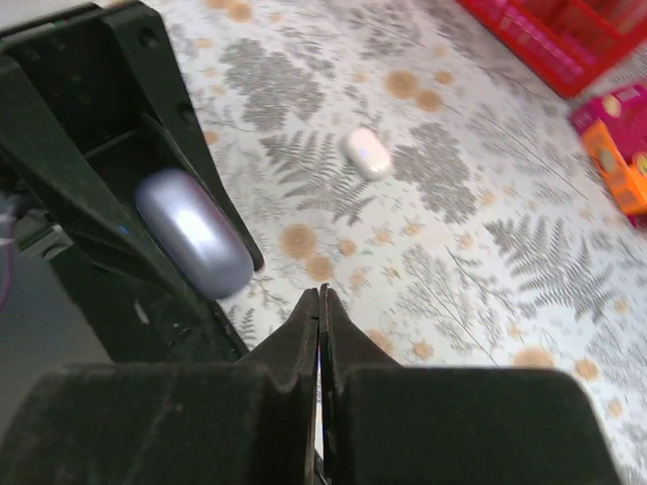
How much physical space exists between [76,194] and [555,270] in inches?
18.07

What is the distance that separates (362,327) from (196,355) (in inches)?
7.31

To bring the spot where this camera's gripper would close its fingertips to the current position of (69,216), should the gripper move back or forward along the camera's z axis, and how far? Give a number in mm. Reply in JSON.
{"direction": "forward", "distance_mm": 32}

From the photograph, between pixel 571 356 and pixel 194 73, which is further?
pixel 194 73

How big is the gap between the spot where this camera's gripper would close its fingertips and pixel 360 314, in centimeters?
29.8

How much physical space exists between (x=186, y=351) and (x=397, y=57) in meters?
0.442

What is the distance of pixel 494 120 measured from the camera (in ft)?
1.583

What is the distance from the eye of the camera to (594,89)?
19.05 inches

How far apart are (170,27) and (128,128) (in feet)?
1.413

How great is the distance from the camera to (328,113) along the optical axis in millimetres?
494

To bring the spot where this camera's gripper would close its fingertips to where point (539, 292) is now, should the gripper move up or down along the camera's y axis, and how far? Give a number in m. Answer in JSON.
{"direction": "down", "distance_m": 0.031}

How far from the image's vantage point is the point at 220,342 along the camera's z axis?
17.36 inches

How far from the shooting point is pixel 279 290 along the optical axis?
44.8cm

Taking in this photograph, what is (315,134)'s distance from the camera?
19.21 inches

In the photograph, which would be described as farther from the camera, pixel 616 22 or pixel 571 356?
pixel 571 356

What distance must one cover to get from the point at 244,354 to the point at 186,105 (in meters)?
0.315

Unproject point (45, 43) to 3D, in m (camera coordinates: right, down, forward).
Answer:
(-0.106, -0.078, 0.150)

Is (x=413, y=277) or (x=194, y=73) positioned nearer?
(x=413, y=277)

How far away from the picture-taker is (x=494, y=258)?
1.465ft

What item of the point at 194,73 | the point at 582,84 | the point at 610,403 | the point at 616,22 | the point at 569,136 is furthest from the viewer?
the point at 194,73

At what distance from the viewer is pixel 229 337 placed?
44.1 centimetres

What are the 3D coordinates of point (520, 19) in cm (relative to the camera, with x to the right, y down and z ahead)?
(22.7, -26.3, 45.5)

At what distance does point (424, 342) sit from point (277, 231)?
0.673 ft

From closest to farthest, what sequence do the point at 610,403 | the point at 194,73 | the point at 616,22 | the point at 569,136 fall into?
the point at 616,22 < the point at 610,403 < the point at 569,136 < the point at 194,73

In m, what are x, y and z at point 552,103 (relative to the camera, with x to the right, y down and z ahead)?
(0.282, -0.177, 0.484)

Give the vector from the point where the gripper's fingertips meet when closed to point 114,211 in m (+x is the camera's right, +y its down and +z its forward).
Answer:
(-0.086, -0.034, 0.015)

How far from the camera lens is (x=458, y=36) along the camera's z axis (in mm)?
510
